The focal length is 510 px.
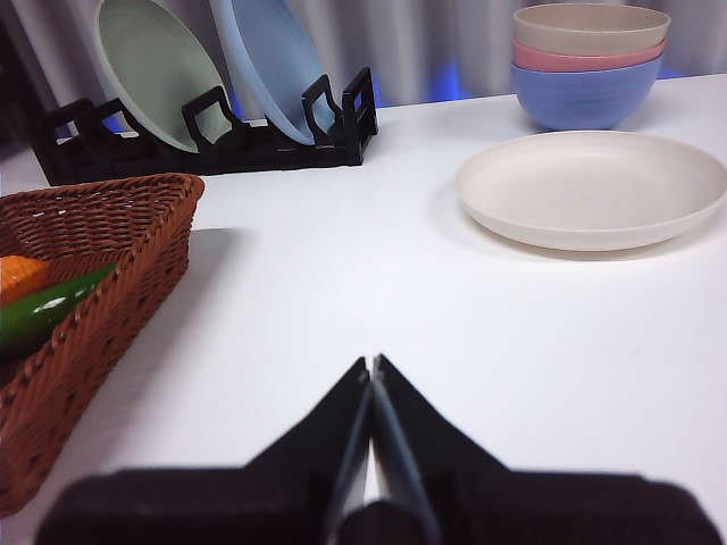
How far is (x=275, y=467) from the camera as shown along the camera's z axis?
7.7cm

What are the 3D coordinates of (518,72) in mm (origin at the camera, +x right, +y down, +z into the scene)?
(152, -207, 534)

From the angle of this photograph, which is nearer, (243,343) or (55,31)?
(243,343)

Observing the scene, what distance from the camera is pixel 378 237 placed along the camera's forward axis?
1.402 ft

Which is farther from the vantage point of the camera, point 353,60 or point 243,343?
point 353,60

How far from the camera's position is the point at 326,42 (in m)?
0.734

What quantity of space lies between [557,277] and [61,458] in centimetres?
31.0

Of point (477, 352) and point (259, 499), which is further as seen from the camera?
point (477, 352)

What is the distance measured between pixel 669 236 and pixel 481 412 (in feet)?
0.614

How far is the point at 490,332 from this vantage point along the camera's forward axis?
306mm

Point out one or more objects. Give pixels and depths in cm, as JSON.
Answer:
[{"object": "corn", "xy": [17, 276], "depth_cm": 34.8}, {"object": "basket", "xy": [123, 307], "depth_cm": 30.6}, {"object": "green cucumber", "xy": [46, 309], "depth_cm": 31.6}]

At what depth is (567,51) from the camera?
479mm

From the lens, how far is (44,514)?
0.787 feet

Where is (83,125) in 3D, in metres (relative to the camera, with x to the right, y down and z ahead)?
(-0.359, -0.181, 0.640)

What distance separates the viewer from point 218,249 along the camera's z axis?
447 millimetres

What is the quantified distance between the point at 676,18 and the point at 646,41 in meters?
0.268

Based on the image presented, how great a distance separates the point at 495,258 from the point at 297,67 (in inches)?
15.68

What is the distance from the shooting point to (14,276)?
1.136ft
